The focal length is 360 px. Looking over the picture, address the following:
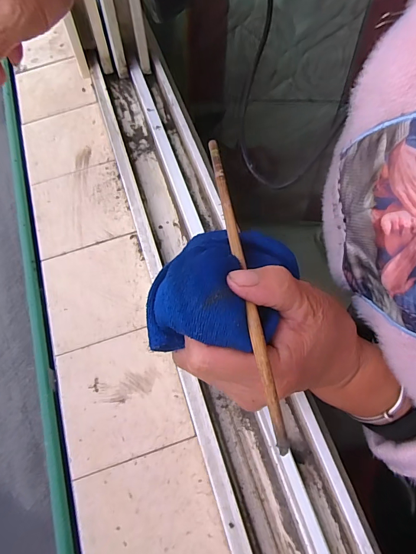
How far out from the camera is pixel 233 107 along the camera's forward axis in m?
0.936

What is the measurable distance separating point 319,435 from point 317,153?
3.122 feet

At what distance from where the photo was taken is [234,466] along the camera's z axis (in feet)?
0.828

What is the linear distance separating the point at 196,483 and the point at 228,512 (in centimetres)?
5.1

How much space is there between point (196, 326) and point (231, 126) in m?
0.909

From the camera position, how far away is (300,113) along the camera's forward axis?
0.965 metres

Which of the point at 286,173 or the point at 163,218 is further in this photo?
the point at 286,173

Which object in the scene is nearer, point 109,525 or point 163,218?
point 109,525

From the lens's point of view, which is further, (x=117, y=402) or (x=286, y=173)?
(x=286, y=173)

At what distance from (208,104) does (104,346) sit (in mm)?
809

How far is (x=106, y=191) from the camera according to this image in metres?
0.388

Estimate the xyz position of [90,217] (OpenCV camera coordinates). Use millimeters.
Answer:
(-123, -62, 373)

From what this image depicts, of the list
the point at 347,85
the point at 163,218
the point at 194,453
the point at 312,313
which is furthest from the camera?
the point at 347,85

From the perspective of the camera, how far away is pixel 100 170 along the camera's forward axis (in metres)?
0.401

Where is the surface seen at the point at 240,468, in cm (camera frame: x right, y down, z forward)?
(2.3, 13.4, 25.2)

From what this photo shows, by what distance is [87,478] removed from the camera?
0.897ft

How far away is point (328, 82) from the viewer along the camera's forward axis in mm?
904

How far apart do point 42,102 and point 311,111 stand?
734mm

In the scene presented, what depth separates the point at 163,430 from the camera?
28.7cm

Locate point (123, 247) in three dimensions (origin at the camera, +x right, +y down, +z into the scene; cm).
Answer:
(-8.4, -2.9, 35.9)

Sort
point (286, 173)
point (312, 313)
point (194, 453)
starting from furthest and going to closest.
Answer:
point (286, 173) > point (194, 453) > point (312, 313)

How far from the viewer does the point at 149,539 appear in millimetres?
249

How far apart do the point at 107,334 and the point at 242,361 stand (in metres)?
0.176
